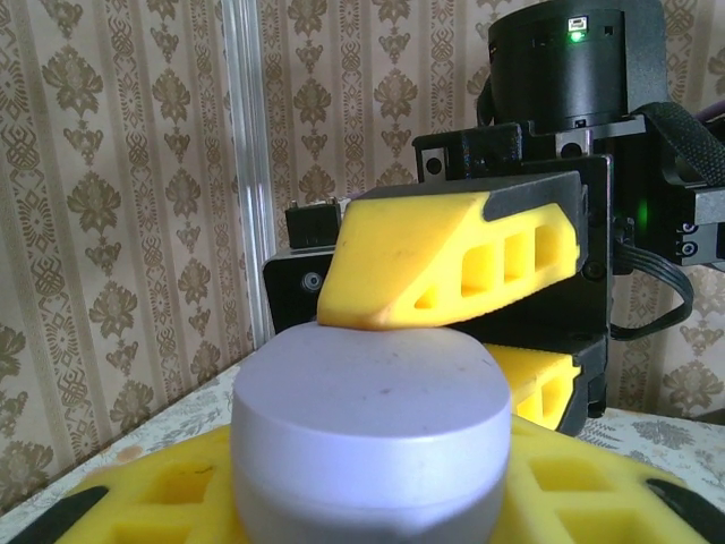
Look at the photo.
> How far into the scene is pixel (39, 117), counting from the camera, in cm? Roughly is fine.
about 46 centimetres
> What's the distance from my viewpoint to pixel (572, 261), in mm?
about 109 millimetres
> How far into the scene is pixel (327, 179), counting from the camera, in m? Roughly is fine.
about 0.73 metres
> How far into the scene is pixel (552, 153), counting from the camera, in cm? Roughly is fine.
about 14 centimetres
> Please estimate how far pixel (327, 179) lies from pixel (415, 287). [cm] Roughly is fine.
about 68 centimetres
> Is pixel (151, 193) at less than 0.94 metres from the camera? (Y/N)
Y
